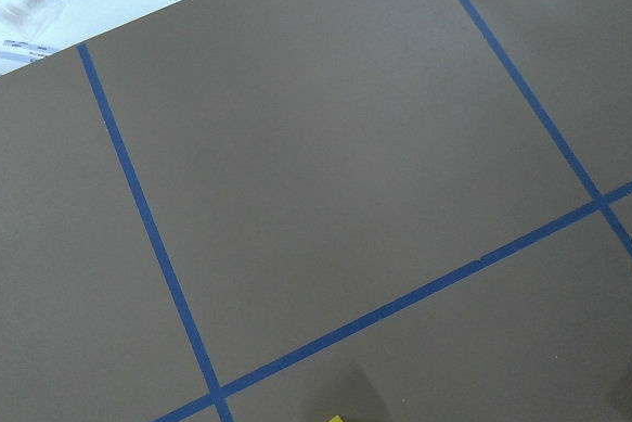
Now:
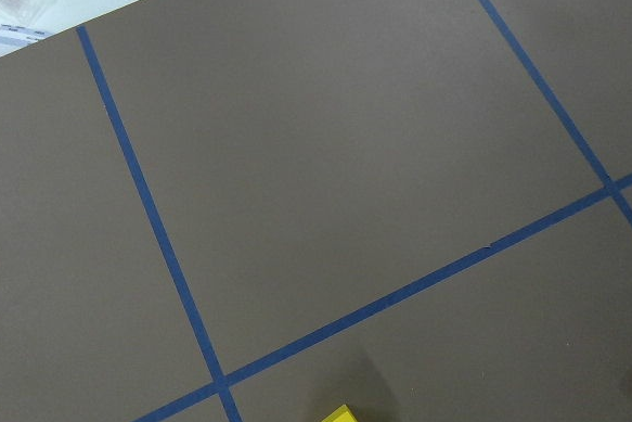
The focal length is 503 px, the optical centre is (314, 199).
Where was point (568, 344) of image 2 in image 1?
[557, 356]
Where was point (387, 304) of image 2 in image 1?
[380, 316]
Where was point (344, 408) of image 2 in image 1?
[336, 419]
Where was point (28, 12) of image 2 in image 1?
[31, 28]
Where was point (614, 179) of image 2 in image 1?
[603, 193]
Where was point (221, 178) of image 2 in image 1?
[218, 193]
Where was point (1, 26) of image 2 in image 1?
[5, 42]
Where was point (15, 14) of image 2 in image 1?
[18, 30]
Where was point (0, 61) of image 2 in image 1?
[4, 78]
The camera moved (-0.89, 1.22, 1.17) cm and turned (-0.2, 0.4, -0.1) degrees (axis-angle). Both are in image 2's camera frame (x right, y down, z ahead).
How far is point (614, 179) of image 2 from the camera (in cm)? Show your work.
Match in image 1: (603, 193)
Lens distortion: small
Without the rotation = (603, 193) rotated by (0.2, -0.4, 0.1) degrees = (598, 192)
Parallax in x = 598 - 614 = -16 px
Pixels from centre = 598 - 314 = 284 px
Depth = (focal length · move right - pixels from centre · move ahead) / parallax = (503 · (-0.89) - 284 · 1.17) / (-16) = (-447.67 - 332.28) / (-16) = -779.95 / (-16) = 48.7 cm
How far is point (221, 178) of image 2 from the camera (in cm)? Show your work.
Match in image 1: (218, 193)
Lens distortion: small
Without the rotation = (218, 193) rotated by (0.2, -0.4, 0.1) degrees = (214, 191)
Parallax in y = 191 - 178 = 13 px
Pixels from centre = 191 - 199 = -8 px
Depth = (focal length · move down - pixels from centre · move ahead) / parallax = (503 · 1.22 - (-8) · 1.17) / 13 = (613.66 - (-9.36)) / 13 = 623.02 / 13 = 47.9 cm
